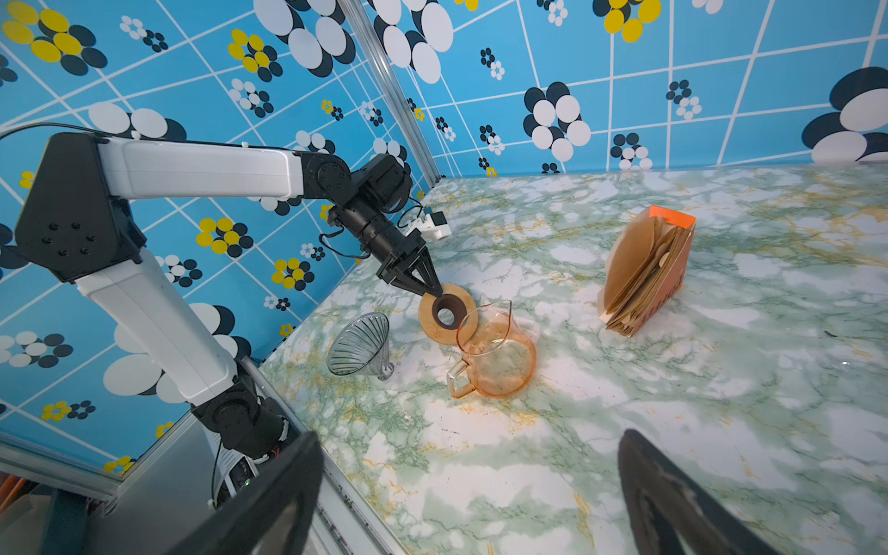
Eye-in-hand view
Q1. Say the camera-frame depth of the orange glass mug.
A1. 46.5cm

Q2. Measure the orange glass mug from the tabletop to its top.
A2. 8.0cm

